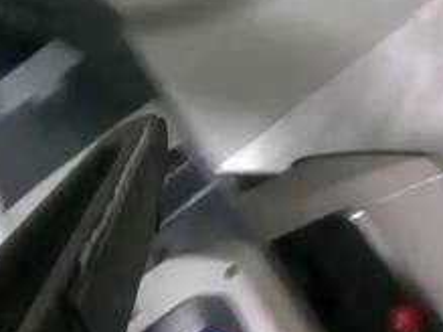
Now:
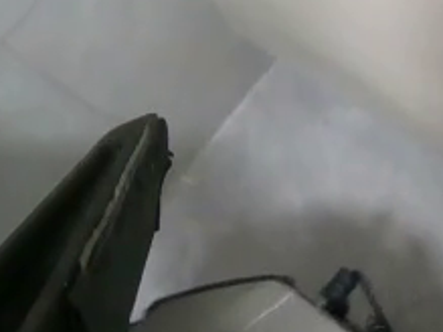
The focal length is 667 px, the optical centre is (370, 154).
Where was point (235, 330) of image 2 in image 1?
[377, 197]
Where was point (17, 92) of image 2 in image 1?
out of view
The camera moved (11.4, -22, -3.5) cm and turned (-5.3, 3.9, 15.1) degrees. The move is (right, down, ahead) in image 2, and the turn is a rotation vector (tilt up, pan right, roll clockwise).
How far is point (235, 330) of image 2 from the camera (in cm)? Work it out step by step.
In image 1: (377, 197)
Lens distortion: small
With the camera's turn undone = (377, 197) rotated by (5.3, -3.9, -15.1) degrees = (335, 139)
Shift in y = 139 − 330 = -191 px
Pixels from centre = 139 − 154 = -15 px
Depth = (focal length × move down − pixels from centre × move ahead) / shift = (667 × (-22) − (-15) × (-3.5)) / (-191) = (-14674 − 52.5) / (-191) = -14726.5 / (-191) = 77.1 cm
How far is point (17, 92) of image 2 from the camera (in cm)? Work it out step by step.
In image 1: out of view, so can't triangulate
Estimated depth ≈ 73.9 cm
